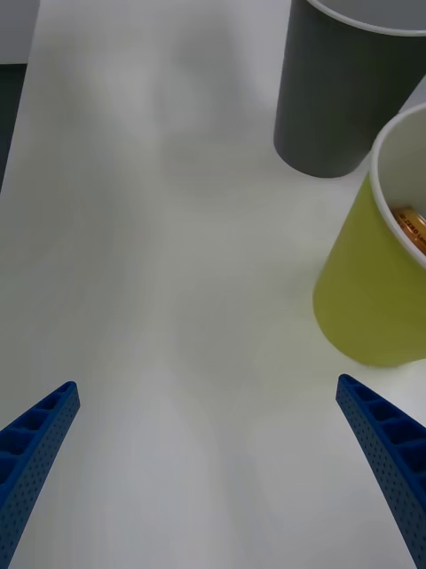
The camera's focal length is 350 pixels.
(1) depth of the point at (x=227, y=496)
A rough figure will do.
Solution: 0.37m
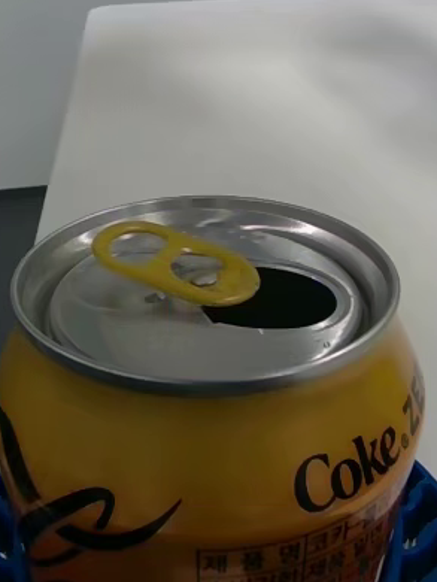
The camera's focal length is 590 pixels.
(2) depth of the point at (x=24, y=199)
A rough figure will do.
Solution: 2.27m
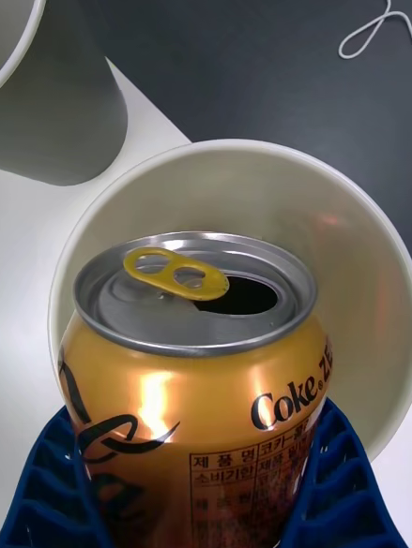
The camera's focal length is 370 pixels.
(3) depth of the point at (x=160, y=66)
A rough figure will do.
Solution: 0.48m
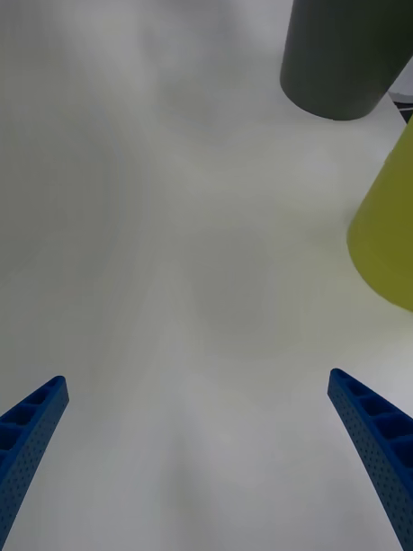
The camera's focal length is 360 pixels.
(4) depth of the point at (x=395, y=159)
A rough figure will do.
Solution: 0.33m
